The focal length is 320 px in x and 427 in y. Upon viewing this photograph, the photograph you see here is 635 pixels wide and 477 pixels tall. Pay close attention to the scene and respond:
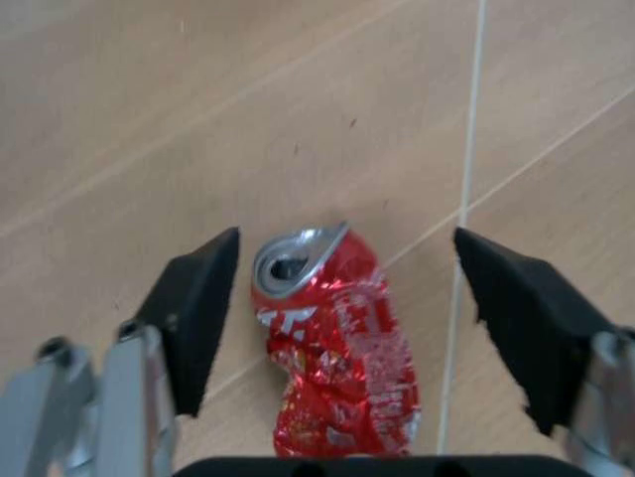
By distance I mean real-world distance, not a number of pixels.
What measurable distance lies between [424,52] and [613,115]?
0.467 feet

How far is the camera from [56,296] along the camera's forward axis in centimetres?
20.7

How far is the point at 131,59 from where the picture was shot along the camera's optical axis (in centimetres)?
26.1

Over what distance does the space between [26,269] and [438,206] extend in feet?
0.920

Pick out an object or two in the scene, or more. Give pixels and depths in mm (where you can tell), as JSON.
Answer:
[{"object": "wood-look floor", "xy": [199, 119], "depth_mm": 243}, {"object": "crushed red can", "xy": [337, 358]}]

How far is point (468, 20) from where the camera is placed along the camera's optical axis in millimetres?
264

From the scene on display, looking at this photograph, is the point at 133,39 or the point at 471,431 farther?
the point at 133,39

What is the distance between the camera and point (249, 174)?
0.748ft

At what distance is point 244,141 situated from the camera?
23.6cm

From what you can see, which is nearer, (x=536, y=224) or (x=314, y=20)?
(x=536, y=224)

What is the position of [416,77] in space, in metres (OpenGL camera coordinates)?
(0.079, 0.096, -0.249)

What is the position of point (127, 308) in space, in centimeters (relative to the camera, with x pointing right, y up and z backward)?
(-12.0, -3.2, -20.3)

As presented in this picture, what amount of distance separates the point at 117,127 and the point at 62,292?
98 millimetres

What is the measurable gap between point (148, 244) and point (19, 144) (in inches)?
5.10

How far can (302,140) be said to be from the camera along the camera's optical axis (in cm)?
23.5

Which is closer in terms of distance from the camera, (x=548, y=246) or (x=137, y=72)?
(x=548, y=246)

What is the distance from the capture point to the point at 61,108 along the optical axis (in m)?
0.249

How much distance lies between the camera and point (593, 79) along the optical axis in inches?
9.61
